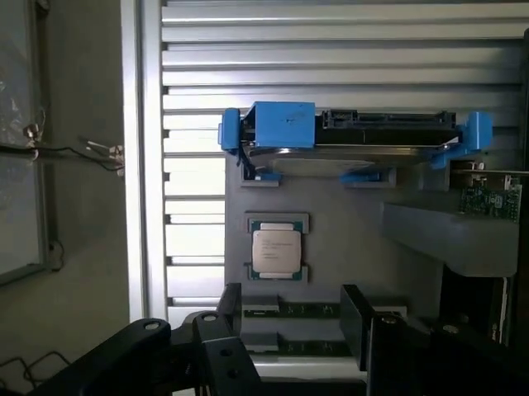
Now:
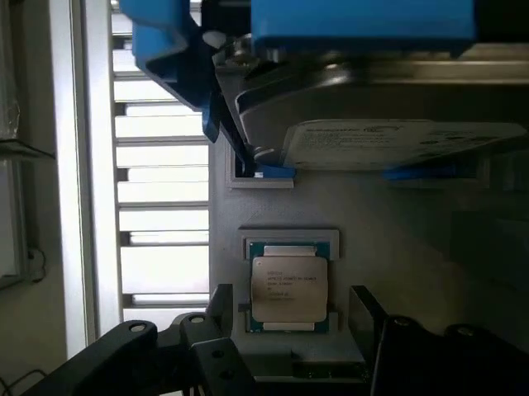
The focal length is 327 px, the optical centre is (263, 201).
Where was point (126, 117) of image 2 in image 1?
[170, 139]
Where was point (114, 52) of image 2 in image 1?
[163, 96]
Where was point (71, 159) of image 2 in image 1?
[134, 166]
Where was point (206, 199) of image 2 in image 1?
[223, 193]
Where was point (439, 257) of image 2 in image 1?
[374, 232]
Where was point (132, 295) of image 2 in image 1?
[173, 257]
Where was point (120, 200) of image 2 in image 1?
[165, 193]
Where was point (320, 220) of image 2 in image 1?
[297, 208]
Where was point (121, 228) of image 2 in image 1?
[166, 212]
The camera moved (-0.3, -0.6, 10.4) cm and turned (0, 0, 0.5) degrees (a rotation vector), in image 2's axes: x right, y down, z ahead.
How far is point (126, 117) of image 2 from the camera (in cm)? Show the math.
In image 1: (170, 139)
Lens distortion: small
Without the rotation = (170, 139) rotated by (0, 0, -0.5) degrees = (169, 140)
Shift in x = 169 - 126 = 43 px
Pixels from centre = 169 - 263 = -94 px
Depth = (focal length * move right - pixels from centre * move ahead) / shift = (327 * (-0.3) - (-94) * 10.4) / 43 = (-98.1 - (-977.6)) / 43 = 879.5 / 43 = 20.5 cm
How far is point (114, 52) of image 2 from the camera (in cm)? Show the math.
In image 1: (163, 96)
Lens distortion: small
Without the rotation = (163, 96) rotated by (0, 0, -0.5) degrees = (162, 97)
Shift in x = 162 - 114 = 48 px
Pixels from centre = 162 - 263 = -101 px
Depth = (focal length * move right - pixels from centre * move ahead) / shift = (327 * (-0.3) - (-101) * 10.4) / 48 = (-98.1 - (-1050.4)) / 48 = 952.3 / 48 = 19.8 cm
